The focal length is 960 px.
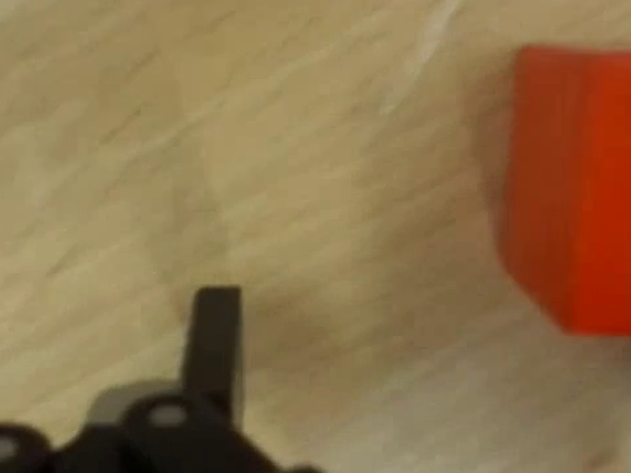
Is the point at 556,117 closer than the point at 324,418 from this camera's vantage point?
Yes

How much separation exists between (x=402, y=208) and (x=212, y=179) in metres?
0.033

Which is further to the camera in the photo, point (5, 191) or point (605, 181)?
point (5, 191)

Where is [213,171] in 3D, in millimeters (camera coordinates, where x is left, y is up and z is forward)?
(17, 11, 164)

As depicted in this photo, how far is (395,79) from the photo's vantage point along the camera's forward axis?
0.531 ft

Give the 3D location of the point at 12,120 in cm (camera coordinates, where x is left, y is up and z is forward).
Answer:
(5.1, 1.9, 16.3)

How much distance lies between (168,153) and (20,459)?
70 mm

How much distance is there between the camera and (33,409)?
6.74 inches

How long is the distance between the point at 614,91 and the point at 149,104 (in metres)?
0.078

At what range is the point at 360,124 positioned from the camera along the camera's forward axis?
0.163m

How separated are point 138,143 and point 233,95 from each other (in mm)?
18

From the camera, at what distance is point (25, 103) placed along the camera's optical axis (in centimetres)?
16.2

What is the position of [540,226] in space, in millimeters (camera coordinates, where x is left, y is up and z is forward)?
(-33, 1, 141)

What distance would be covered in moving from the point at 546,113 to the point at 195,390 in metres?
0.064

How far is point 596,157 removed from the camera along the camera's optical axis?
121mm

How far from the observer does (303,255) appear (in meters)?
0.167

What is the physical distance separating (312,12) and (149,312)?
5.8cm

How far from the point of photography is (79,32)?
0.160m

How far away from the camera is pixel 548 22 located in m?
0.161

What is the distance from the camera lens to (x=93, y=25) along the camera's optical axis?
160mm

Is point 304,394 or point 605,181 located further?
point 304,394
